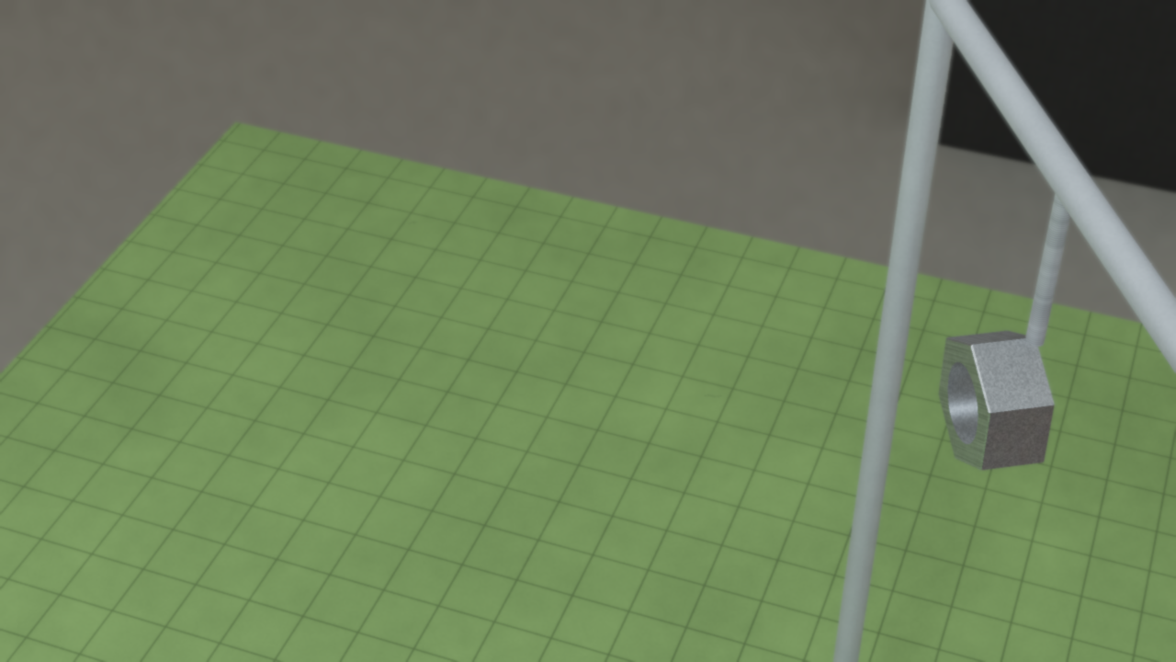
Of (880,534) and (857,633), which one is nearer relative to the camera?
(857,633)

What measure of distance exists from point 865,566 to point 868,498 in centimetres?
2.6

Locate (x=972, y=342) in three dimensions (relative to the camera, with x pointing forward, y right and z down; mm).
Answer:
(381, 78, 2)

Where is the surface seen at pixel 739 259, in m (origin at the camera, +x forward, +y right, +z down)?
(0.812, 0.065, -0.031)

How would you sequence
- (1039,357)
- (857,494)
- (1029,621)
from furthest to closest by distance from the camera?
(1029,621) → (857,494) → (1039,357)

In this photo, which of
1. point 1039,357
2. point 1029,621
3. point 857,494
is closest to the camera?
point 1039,357

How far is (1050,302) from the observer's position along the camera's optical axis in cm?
37.3

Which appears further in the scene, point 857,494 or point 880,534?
point 880,534

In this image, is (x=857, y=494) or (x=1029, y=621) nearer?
(x=857, y=494)

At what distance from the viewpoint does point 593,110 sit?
7.629ft

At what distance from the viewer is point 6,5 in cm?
250.9

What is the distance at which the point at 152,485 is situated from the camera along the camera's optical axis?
701 mm

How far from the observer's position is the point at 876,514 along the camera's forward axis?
0.504m

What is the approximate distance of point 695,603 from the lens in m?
0.659

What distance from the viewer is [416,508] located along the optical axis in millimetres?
693

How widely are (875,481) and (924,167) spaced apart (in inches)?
3.90

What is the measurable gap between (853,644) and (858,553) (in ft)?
0.120

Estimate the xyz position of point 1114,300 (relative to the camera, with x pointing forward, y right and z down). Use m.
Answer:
(2.046, 0.570, -0.033)

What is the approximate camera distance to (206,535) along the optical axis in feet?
2.236

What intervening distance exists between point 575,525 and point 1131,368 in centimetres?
24.0

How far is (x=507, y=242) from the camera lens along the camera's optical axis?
82.0 centimetres

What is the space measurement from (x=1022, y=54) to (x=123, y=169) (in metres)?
1.049
